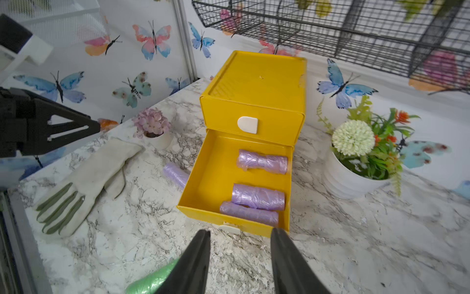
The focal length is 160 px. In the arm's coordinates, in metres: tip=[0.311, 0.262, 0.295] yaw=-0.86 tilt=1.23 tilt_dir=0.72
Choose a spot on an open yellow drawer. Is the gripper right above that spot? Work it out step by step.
Open yellow drawer: at (203, 178)
Spot straight below the gripper: (237, 292)
Gap right in the picture ≈ -0.074 m
Gap up in the picture ≈ 0.170 m
Picture right, in the arm's axes = (cos(yaw), sin(yaw)) = (cos(-0.86), sin(-0.86)) = (0.652, -0.758)
Picture up, in the arm's axes = (-sin(yaw), cos(yaw)) = (0.758, 0.652)
Move = gap right · picture right + gap up · picture up = -0.074 · (0.652, -0.758) + 0.170 · (0.758, 0.652) = (0.081, 0.167) m
New position = tip + move = (0.311, 0.262) + (0.081, 0.167) = (0.392, 0.429) m
Distance to move = √(0.081² + 0.167²) = 0.186 m
Lined up (within 0.02 m)? 0.186 ≥ 0.02, so no
